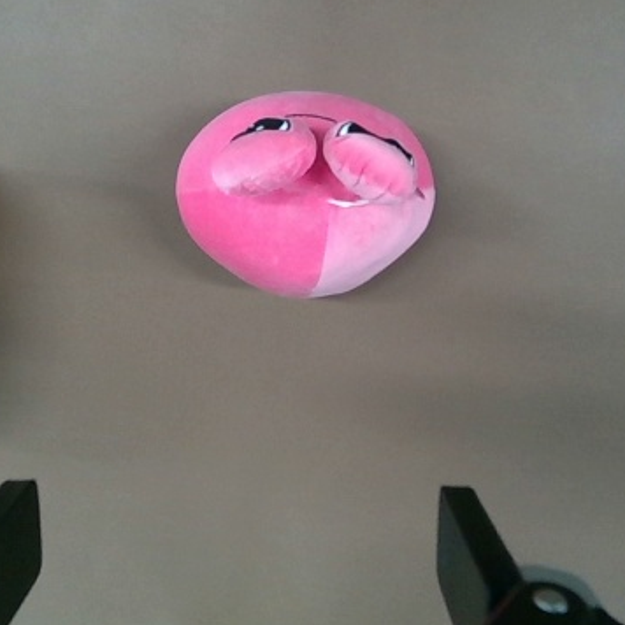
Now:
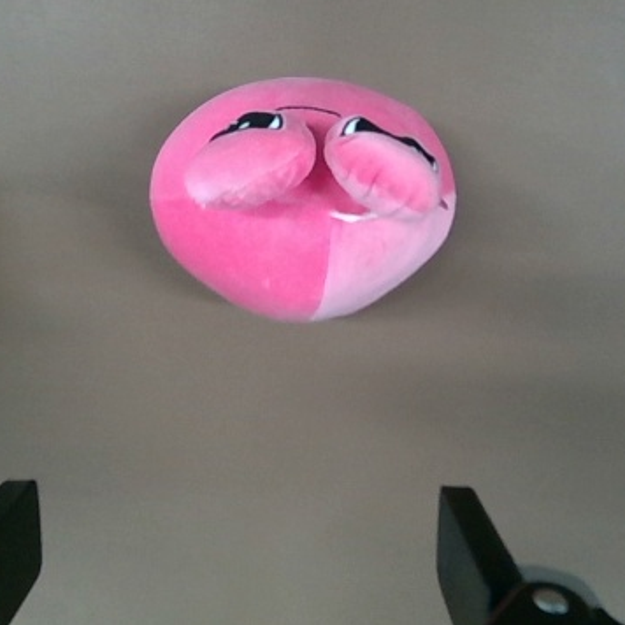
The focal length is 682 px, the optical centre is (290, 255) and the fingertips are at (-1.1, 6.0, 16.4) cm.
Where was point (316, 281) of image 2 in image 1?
[317, 258]
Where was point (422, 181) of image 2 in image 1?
[401, 172]
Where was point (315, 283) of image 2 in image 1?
[315, 259]
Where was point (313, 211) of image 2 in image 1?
[314, 199]
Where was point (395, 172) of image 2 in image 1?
[379, 165]
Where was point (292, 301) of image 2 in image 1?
[296, 275]
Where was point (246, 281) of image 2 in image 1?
[258, 259]
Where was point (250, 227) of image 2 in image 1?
[262, 212]
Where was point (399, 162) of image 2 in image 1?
[382, 157]
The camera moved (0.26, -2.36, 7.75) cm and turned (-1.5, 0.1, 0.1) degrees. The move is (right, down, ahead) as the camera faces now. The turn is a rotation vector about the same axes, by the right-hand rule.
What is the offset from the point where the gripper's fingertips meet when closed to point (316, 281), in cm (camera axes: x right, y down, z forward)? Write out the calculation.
In image 1: (317, 258)
Lens distortion: small
Without the rotation = (317, 258) rotated by (1.5, -0.1, -0.1) degrees = (316, 240)
Shift in y = 240 - 281 = -41 px
Pixels from centre = 240 - 255 = -15 px
Depth = (focal length × move down - pixels from centre × move ahead) / shift = (682 × (-2.36) - (-15) × 7.75) / (-41) = (-1609.52 - (-116.25)) / (-41) = -1493.27 / (-41) = 36.4 cm
Right of the camera = (x - centre x) × depth / focal length = (316 - 290) × 36.4 / 682 = 1.4 cm
Down from the camera = (y - centre y) × depth / focal length = (281 - 255) × 36.4 / 682 = 1.4 cm
From the fingertips = (right, down, depth) - fingertips = (1.4, 1.4, 36.4) - (-1.1, 6.0, 16.4) = (2.5, -4.6, 20.0) cm
Between the fingers? no
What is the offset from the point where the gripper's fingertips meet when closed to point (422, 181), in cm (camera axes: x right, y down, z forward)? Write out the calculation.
In image 1: (401, 172)
Lens distortion: small
Without the rotation = (401, 172) rotated by (1.5, -0.1, -0.1) degrees = (400, 154)
Shift in y = 154 - 181 = -27 px
Pixels from centre = 154 - 255 = -101 px
Depth = (focal length × move down - pixels from centre × move ahead) / shift = (682 × (-2.36) - (-101) × 7.75) / (-27) = (-1609.52 - (-782.75)) / (-27) = -826.77 / (-27) = 30.6 cm
Right of the camera = (x - centre x) × depth / focal length = (422 - 290) × 30.6 / 682 = 5.9 cm
Down from the camera = (y - centre y) × depth / focal length = (181 - 255) × 30.6 / 682 = -3.3 cm
From the fingertips = (right, down, depth) - fingertips = (5.9, -3.3, 30.6) - (-1.1, 6.0, 16.4) = (7.0, -9.3, 14.2) cm
Between the fingers? no
